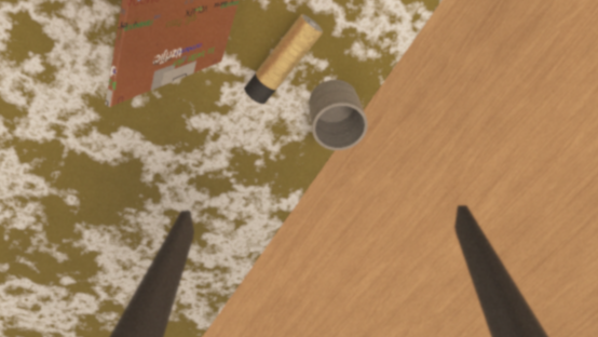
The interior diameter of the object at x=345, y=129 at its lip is 3.4 centimetres.
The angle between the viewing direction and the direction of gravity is 37°.
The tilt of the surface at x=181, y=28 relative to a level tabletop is 60°.
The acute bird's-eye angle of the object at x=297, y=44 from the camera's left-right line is 53°.
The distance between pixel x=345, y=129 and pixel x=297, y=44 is 7.6 centimetres.
